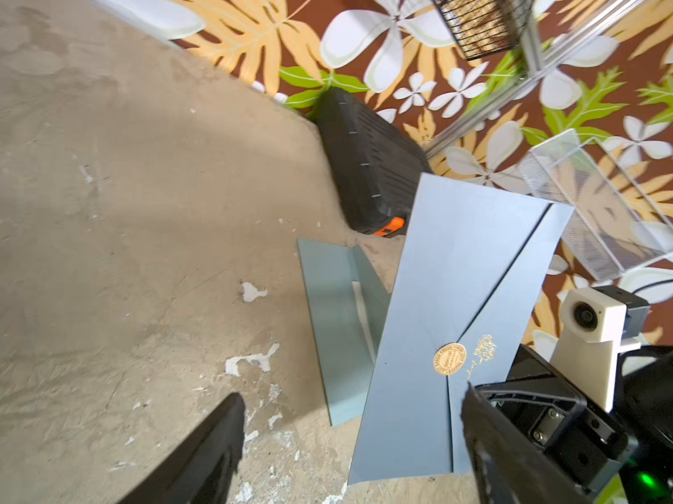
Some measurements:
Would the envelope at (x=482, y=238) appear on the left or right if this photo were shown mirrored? left
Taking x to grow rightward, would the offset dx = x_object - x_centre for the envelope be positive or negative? positive
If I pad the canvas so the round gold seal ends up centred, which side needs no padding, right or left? left
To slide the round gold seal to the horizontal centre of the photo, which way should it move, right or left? left
